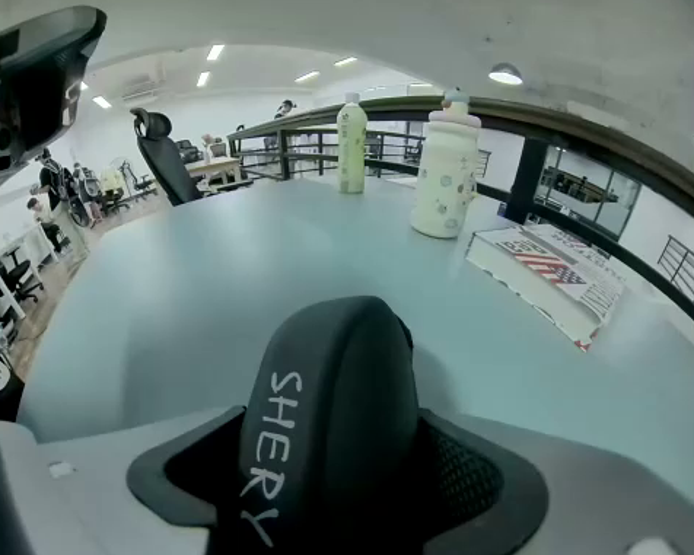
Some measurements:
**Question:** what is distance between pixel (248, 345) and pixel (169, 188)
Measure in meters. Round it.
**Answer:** ~1.03 m.

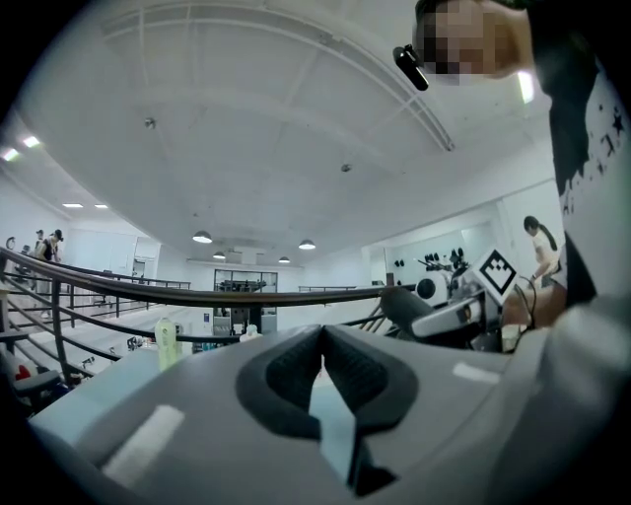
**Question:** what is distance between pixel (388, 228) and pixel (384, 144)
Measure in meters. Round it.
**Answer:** ~1.89 m.

